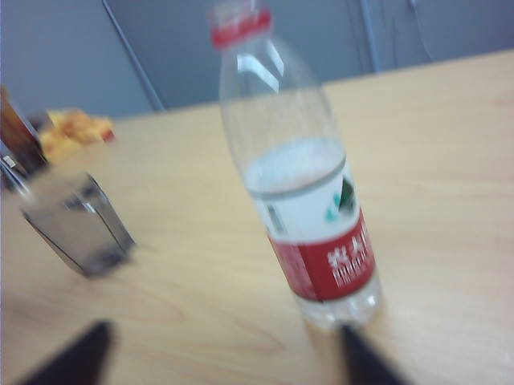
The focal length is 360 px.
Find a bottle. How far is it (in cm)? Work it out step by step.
Location: (286, 146)
Opposite edges: (244, 183), (342, 142)
Apparent size = √((342 − 244)² + (183 − 142)²) = 106 px
Real size ≈ 5.9 cm
Depth = focal length × real size ÷ apparent size = 360 × 5.9 ÷ 106 = 20.0 cm
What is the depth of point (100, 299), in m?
0.392
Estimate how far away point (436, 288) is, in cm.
26.3
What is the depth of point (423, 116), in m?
0.483
